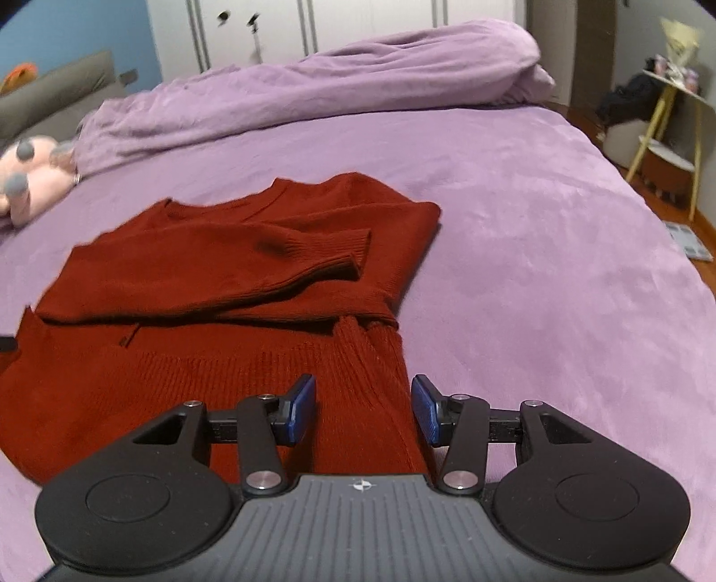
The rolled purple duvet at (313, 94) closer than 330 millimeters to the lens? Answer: No.
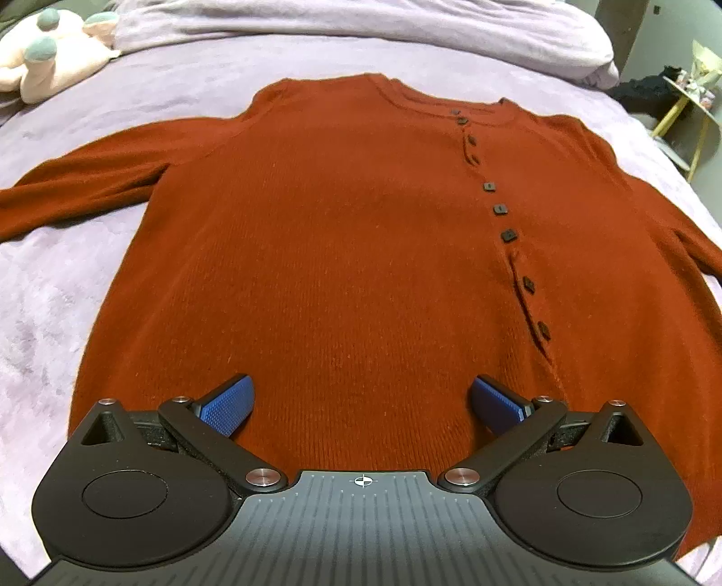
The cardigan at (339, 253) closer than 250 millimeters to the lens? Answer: Yes.
